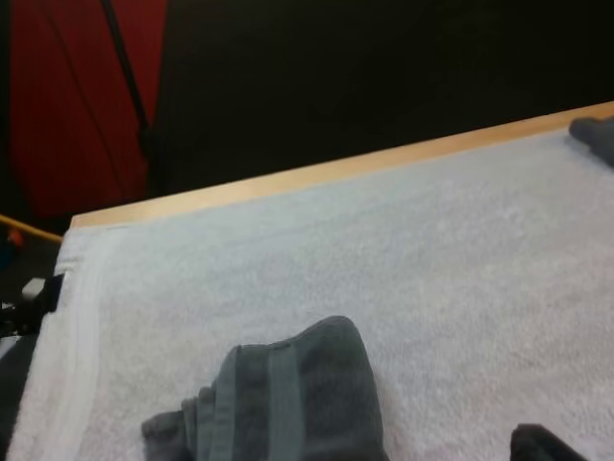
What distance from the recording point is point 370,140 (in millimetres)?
1445

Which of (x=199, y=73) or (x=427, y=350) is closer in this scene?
(x=427, y=350)

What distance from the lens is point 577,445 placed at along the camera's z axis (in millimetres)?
444

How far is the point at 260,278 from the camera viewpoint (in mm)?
630

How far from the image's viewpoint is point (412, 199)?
0.690 m

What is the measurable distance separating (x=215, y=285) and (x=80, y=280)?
155 mm

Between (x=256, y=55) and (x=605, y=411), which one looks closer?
(x=605, y=411)

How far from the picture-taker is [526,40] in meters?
1.311

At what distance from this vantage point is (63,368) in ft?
1.904

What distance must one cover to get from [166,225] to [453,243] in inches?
12.91

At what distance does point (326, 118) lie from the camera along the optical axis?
4.625 feet

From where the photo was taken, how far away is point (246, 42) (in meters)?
1.302

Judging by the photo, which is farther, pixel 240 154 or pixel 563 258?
pixel 240 154

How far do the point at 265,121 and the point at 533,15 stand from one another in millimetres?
612

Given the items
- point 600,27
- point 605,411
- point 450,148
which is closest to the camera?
point 605,411

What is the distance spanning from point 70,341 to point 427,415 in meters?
0.351

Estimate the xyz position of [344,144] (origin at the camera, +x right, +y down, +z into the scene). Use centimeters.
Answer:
(8.8, -20.3, 145.1)

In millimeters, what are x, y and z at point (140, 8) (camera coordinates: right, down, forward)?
(-347, -463, 1305)

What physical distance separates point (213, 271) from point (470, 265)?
0.865 feet

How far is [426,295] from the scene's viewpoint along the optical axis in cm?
57.6

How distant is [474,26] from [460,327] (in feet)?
3.063

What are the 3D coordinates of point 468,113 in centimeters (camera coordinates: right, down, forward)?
(36.9, -26.7, 140.5)

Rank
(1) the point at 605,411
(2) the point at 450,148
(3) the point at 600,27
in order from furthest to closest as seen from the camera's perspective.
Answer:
1. (3) the point at 600,27
2. (2) the point at 450,148
3. (1) the point at 605,411
